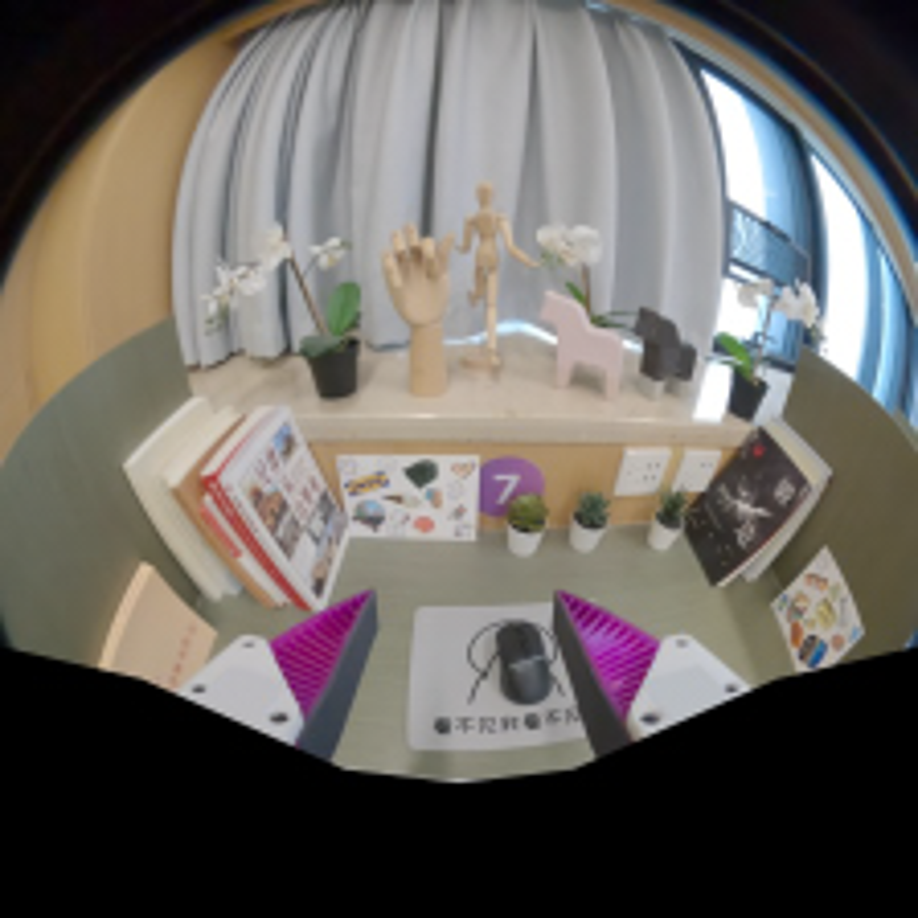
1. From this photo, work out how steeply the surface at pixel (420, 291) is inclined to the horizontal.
81 degrees
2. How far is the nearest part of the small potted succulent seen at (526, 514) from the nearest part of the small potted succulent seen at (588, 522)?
4.4 cm
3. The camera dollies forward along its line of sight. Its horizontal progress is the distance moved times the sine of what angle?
55 degrees
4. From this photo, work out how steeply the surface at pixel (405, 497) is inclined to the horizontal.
81 degrees
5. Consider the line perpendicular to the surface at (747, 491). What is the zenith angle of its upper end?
63 degrees
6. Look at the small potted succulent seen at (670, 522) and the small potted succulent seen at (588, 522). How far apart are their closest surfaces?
8.5 cm
